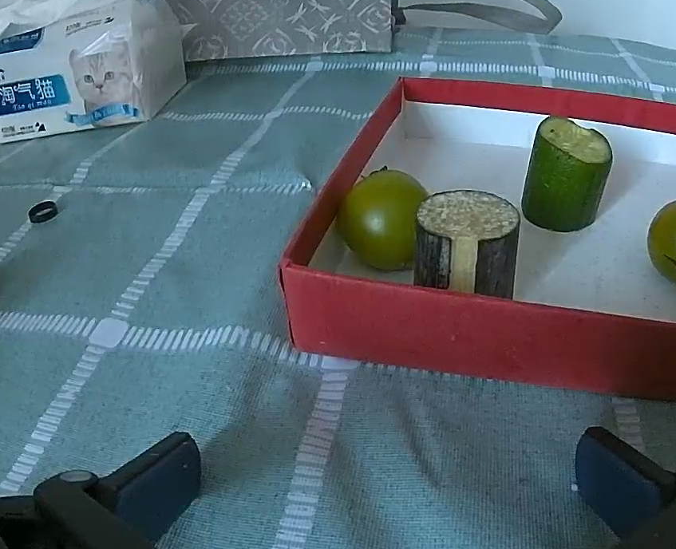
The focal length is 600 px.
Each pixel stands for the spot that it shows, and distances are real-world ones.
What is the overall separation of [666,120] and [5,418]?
0.338 meters

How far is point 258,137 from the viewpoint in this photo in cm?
34.4

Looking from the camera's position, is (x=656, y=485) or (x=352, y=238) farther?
(x=352, y=238)

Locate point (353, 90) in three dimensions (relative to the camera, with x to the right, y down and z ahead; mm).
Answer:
(9, -128, 403)

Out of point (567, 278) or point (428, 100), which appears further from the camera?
point (428, 100)

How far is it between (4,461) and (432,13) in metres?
0.553

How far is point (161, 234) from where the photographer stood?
260 mm

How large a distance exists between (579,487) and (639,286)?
0.106m

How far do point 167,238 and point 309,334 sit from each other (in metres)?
0.103

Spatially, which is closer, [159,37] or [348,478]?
[348,478]

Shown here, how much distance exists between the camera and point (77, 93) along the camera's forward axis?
1.202ft

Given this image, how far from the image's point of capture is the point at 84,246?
25.8 cm

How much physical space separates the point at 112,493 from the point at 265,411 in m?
0.077

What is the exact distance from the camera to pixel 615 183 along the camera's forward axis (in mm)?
271

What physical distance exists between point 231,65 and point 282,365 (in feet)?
1.185

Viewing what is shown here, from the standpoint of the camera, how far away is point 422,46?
0.490 m

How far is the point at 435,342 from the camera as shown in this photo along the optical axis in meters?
0.173

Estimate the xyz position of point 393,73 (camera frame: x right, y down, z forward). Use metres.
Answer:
(0.040, -0.151, 0.431)

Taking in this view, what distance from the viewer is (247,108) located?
15.19 inches

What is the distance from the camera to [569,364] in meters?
0.163

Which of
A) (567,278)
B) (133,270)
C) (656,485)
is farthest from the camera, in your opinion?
(133,270)

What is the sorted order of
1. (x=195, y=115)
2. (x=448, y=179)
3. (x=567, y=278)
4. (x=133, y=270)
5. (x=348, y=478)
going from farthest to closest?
(x=195, y=115), (x=448, y=179), (x=133, y=270), (x=567, y=278), (x=348, y=478)

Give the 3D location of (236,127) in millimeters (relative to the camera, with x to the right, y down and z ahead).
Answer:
(-64, -92, 362)
